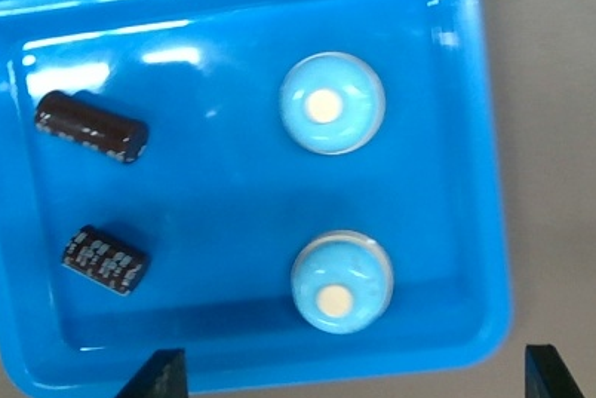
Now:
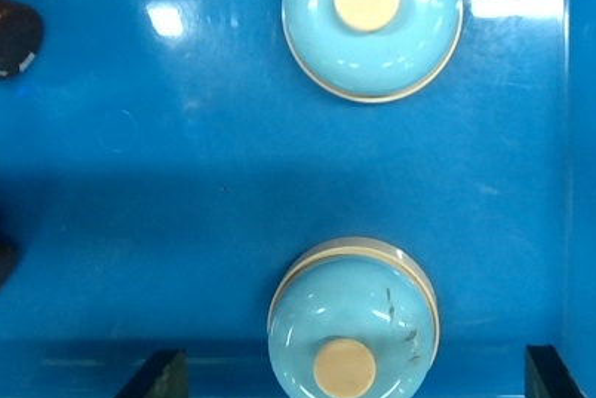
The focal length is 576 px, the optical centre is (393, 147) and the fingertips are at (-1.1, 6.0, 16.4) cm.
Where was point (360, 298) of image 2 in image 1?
[340, 263]
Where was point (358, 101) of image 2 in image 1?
[331, 151]
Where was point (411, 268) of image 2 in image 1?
[371, 243]
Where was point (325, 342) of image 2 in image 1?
[322, 288]
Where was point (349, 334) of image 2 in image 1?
[335, 283]
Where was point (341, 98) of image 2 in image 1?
[322, 151]
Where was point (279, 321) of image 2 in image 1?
[297, 279]
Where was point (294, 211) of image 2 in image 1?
[300, 218]
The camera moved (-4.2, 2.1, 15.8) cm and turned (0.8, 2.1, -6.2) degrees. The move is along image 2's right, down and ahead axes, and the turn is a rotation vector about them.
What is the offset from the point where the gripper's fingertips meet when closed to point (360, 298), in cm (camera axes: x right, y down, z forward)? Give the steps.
Match in image 1: (340, 263)
Lens distortion: small
Without the rotation = (340, 263) rotated by (-0.8, -2.1, 6.2) degrees = (306, 264)
Shift in x = 306 - 360 = -54 px
Pixels from centre = 306 - 393 = -87 px
Depth = (focal length · move right - pixels from centre · move ahead) / shift = (576 · (-4.2) - (-87) · 15.8) / (-54) = (-2419.2 - (-1374.6)) / (-54) = -1044.6 / (-54) = 19.3 cm
Right of the camera = (x - centre x) · depth / focal length = (360 - 393) · 19.3 / 576 = -1.1 cm
Down from the camera = (y - centre y) · depth / focal length = (298 - 147) · 19.3 / 576 = 5.1 cm
From the fingertips = (right, down, depth) - fingertips = (-1.1, 5.1, 19.3) - (-1.1, 6.0, 16.4) = (0.0, -0.9, 2.9) cm
If I closed now, would that point be between the fingertips? no
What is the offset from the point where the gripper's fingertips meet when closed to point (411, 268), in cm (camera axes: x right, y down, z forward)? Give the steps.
Match in image 1: (371, 243)
Lens distortion: small
Without the rotation = (371, 243) rotated by (-0.8, -2.1, 6.2) degrees = (339, 247)
Shift in x = 339 - 411 = -72 px
Pixels from centre = 339 - 393 = -54 px
Depth = (focal length · move right - pixels from centre · move ahead) / shift = (576 · (-4.2) - (-54) · 15.8) / (-72) = (-2419.2 - (-853.2)) / (-72) = -1566 / (-72) = 21.8 cm
Right of the camera = (x - centre x) · depth / focal length = (411 - 393) · 21.8 / 576 = 0.7 cm
Down from the camera = (y - centre y) · depth / focal length = (268 - 147) · 21.8 / 576 = 4.6 cm
From the fingertips = (right, down, depth) - fingertips = (0.7, 4.6, 21.8) - (-1.1, 6.0, 16.4) = (1.8, -1.4, 5.4) cm
If I closed now, would that point be between the fingertips? no
